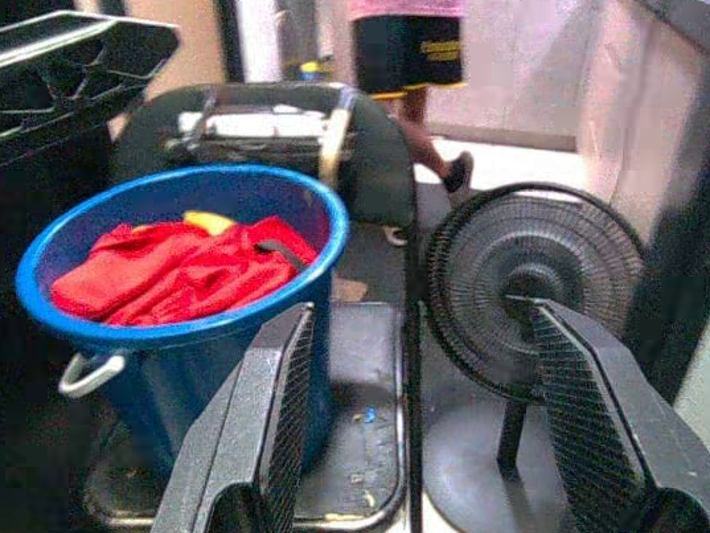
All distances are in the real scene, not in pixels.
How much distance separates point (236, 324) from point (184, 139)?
349mm

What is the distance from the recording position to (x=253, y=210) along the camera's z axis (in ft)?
2.258

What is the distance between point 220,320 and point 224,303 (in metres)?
0.096

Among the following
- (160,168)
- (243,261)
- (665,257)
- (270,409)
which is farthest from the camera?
(160,168)

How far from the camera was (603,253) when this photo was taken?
0.697 metres

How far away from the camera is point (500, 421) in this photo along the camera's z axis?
3.714 ft

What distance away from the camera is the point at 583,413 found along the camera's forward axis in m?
0.087

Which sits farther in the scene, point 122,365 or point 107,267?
point 107,267

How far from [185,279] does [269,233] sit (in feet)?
0.436

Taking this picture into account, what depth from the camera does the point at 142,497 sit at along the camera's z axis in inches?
25.01

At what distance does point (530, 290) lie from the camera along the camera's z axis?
0.769m

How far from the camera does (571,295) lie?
738mm

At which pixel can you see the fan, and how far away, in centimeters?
(532,274), 76.6 centimeters

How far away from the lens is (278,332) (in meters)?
0.098

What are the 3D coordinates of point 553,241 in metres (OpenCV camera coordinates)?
(0.275, -0.035, 0.742)

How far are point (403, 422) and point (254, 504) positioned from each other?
25.31 inches

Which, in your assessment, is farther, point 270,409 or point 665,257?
point 665,257

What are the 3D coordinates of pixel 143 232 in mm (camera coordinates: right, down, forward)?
(-246, -40, 635)
